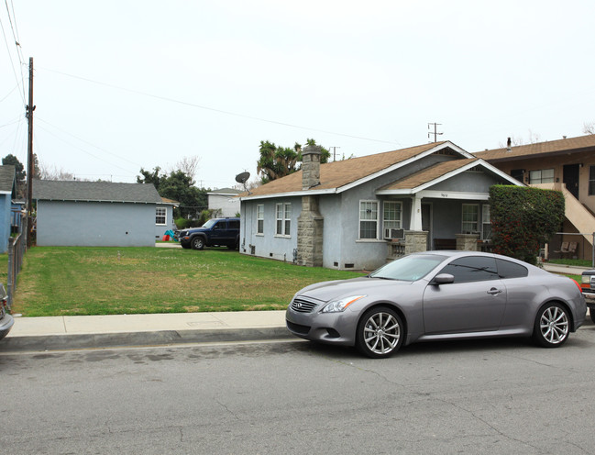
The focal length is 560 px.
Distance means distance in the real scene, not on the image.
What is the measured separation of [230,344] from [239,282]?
669 centimetres

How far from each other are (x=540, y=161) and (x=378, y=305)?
901 inches

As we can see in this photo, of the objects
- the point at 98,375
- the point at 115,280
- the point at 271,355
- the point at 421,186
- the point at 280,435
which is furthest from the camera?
the point at 421,186

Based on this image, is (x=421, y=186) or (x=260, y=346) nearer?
(x=260, y=346)

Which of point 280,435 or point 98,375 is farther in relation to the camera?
point 98,375

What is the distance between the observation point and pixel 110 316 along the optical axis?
970 centimetres

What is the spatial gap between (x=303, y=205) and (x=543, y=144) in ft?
47.2

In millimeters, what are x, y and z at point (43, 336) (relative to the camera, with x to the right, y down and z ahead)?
(-3625, 1551, 8000)

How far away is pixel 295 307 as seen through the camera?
8133 millimetres

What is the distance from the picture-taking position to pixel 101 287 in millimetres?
13477

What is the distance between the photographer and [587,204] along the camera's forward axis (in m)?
25.0

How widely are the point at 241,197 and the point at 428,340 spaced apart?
22651 mm

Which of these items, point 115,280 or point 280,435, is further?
point 115,280

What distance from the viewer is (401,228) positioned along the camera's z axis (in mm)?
21562

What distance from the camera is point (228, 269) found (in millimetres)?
19250

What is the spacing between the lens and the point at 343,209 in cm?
2070

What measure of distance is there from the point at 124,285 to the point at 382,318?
831cm

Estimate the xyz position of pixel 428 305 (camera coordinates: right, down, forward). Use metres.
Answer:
(1.84, 1.10, 7.86)

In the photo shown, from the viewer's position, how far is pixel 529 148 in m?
29.0

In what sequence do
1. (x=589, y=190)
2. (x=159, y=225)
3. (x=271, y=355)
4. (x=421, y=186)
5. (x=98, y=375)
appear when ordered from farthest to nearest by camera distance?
1. (x=159, y=225)
2. (x=589, y=190)
3. (x=421, y=186)
4. (x=271, y=355)
5. (x=98, y=375)

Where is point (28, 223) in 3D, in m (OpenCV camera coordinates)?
(-14.16, -0.22, 29.55)

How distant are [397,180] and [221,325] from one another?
1370 cm

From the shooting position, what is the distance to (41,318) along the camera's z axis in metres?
9.30
